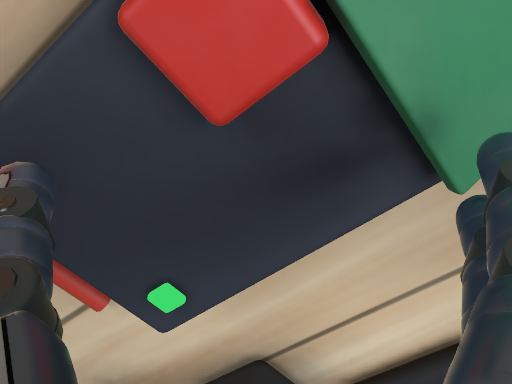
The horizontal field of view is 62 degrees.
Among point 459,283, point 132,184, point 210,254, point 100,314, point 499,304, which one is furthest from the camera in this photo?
point 100,314

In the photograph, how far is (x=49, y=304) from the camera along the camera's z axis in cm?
8.3

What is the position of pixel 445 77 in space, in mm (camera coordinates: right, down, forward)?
(58, -35, 132)

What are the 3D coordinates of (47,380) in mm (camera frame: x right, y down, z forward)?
(-31, 28, 64)

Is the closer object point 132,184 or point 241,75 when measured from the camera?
point 241,75

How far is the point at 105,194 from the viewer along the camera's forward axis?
0.570ft

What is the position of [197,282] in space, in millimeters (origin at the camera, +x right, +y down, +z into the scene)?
(-27, 43, 202)

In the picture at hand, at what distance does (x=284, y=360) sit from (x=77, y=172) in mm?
221

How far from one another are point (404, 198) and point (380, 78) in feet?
0.196

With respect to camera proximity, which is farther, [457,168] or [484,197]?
[457,168]

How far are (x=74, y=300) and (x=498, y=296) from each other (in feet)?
0.913

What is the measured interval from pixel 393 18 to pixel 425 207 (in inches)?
5.46

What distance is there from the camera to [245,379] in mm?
304

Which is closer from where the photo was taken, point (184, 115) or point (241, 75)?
point (241, 75)

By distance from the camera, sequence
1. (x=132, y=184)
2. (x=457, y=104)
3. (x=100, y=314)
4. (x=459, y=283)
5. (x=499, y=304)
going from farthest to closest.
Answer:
(x=100, y=314) → (x=459, y=283) → (x=132, y=184) → (x=457, y=104) → (x=499, y=304)

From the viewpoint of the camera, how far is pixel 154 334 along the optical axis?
30.6cm

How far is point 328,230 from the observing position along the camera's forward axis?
181 mm

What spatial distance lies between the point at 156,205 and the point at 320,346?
0.190m

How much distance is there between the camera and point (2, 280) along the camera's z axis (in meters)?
0.077

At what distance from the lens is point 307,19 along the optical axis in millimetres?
115

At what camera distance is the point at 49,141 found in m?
0.160

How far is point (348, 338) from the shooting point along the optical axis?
0.302 m

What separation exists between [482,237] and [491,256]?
0.089 feet
